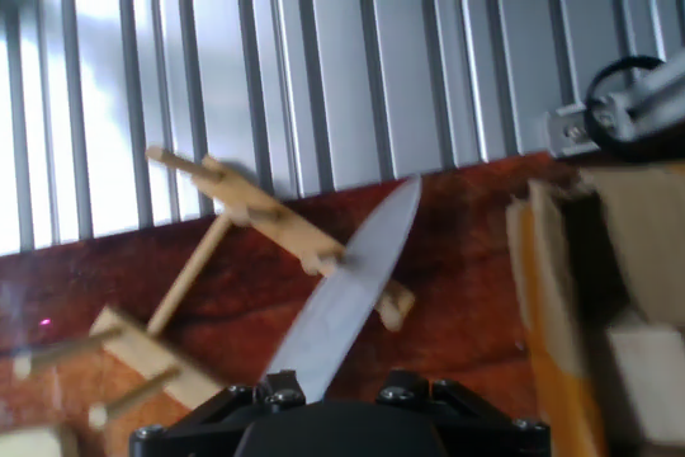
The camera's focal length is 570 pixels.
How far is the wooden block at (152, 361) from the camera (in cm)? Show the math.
True size ≈ 2.4 cm
Edge pixels: (143, 375), (165, 344)
Size in pixels = √((165 - 143)² + (375 - 344)²) = 38 px
Depth = focal length × true size / size in pixels = 570 × 2.4 / 38 = 36.0 cm
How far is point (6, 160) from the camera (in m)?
0.383
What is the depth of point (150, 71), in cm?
38.3
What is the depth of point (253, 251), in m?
0.370
